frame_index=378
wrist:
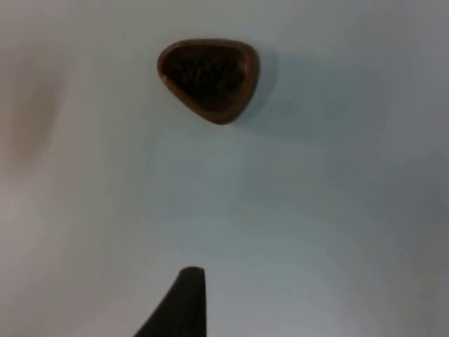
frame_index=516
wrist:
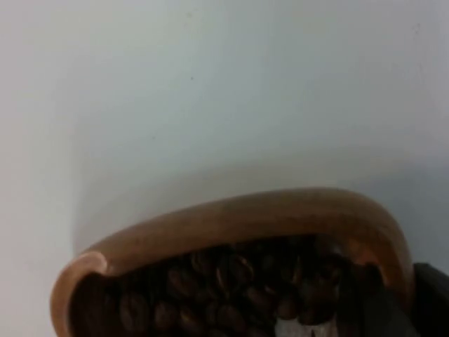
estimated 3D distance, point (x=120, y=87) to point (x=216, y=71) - 29 millimeters
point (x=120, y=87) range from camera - 128 millimeters
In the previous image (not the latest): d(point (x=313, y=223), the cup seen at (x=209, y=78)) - 158 millimeters
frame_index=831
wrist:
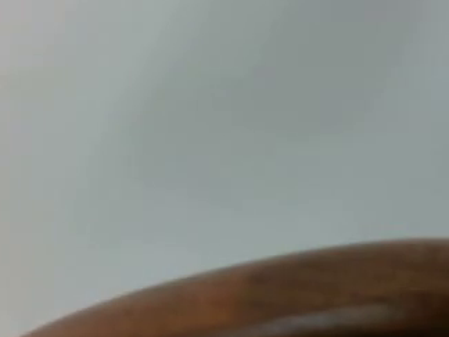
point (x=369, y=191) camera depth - 343 millimeters
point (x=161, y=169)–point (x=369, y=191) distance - 85 millimeters
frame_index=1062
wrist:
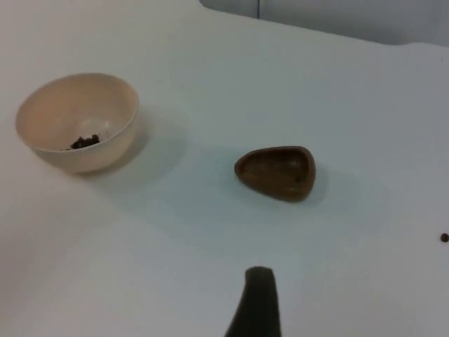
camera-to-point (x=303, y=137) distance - 558 millimeters
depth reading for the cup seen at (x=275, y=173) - 514 millimeters
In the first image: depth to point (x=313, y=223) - 362 millimeters
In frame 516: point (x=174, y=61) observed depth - 125 millimeters
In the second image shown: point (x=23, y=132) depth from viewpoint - 134 millimeters
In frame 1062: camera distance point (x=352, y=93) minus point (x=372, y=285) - 199 millimeters
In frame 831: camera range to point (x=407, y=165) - 344 millimeters
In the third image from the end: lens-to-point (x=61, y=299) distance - 114 millimeters
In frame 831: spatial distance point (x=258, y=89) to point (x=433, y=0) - 81 millimeters
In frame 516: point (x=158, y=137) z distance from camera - 128 millimeters
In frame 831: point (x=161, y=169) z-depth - 347 millimeters
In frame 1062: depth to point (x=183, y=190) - 507 millimeters
